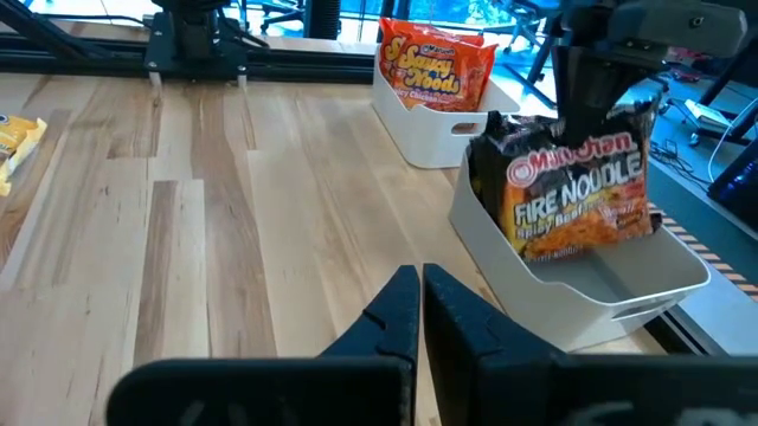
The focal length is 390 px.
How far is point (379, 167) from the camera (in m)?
0.459
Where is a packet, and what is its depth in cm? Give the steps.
Position in the image: (561, 194)
Endpoints: (474, 190), (646, 175)
Apparent span = √((646 − 474)² + (190 − 175)²) = 173 px
Real span ≈ 14.2 cm
Distance from the camera = focal length × real span / apparent span = 390 × 14.2 / 173 = 32.0 cm
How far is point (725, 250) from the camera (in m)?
1.972
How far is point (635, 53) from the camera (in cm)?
23.0
